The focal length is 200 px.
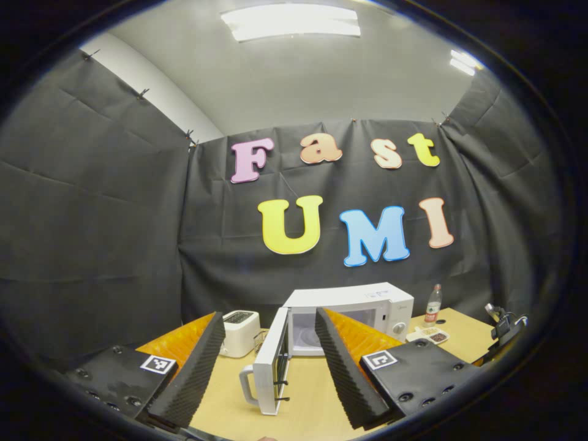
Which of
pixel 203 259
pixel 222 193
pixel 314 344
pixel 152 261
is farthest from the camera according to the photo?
pixel 222 193

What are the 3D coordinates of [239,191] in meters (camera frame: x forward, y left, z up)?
(1.125, 0.320, 0.199)

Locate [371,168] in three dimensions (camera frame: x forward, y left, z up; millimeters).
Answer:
(1080, -474, 348)

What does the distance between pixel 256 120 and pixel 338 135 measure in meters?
1.90

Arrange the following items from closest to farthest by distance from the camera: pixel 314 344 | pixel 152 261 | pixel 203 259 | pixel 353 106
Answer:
pixel 314 344 < pixel 152 261 < pixel 203 259 < pixel 353 106

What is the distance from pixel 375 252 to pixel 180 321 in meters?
1.16

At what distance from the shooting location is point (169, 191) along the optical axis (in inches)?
39.74

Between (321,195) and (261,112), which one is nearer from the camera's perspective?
(321,195)

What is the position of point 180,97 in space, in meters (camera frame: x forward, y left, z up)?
(1.715, 1.351, 1.833)

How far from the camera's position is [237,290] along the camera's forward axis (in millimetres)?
935

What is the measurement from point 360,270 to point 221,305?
0.76 meters

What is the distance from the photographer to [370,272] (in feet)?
3.02

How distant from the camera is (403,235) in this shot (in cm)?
94.7

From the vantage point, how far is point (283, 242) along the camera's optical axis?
3.253 ft

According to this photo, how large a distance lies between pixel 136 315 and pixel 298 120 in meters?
3.03

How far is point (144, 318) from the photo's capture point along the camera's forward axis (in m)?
0.63

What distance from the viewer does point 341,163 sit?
43.78 inches

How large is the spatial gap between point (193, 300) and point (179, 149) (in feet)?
3.82

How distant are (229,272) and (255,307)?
249 mm

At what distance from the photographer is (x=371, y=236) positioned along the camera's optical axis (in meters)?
0.96

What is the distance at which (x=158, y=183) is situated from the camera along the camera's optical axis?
0.93 metres

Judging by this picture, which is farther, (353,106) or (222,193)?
(353,106)

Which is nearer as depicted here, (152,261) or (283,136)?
(152,261)
